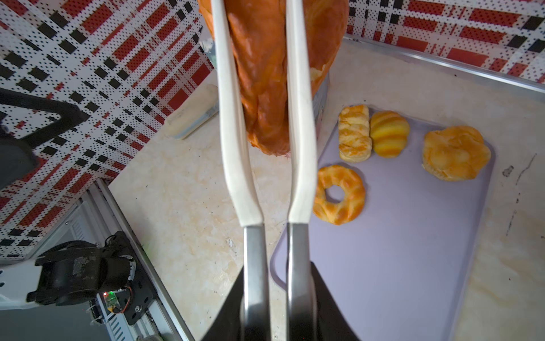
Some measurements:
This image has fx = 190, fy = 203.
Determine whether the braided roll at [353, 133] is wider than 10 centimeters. No
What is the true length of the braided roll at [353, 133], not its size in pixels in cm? About 10.9 centimeters
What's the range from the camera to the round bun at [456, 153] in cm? About 29.8 centimeters
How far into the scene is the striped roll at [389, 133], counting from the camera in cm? About 34.7 centimeters
